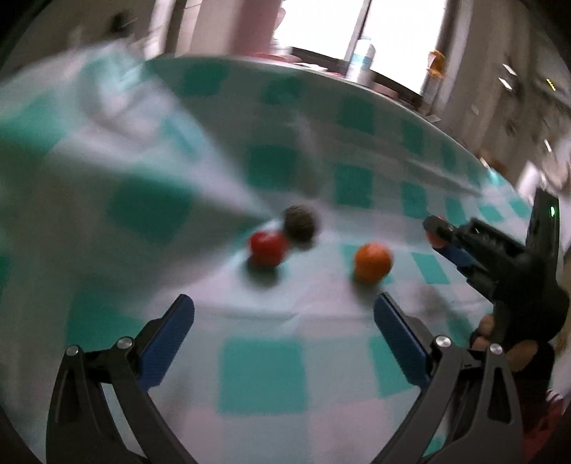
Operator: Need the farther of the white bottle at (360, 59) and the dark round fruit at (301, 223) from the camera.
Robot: the white bottle
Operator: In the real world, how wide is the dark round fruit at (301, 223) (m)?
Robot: Best guess: 0.036 m.
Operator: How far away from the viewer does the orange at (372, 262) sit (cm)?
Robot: 19.0 cm from the camera.
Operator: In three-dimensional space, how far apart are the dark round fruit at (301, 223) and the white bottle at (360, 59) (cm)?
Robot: I get 93.7 cm.
